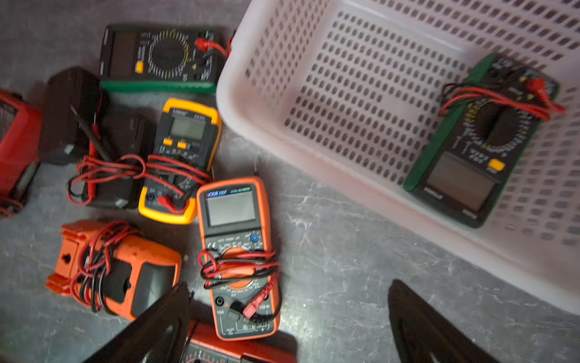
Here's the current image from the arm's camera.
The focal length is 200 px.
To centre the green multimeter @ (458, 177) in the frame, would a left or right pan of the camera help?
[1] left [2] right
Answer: [2]
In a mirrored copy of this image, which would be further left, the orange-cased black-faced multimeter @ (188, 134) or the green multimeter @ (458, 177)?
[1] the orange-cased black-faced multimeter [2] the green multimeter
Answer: [2]
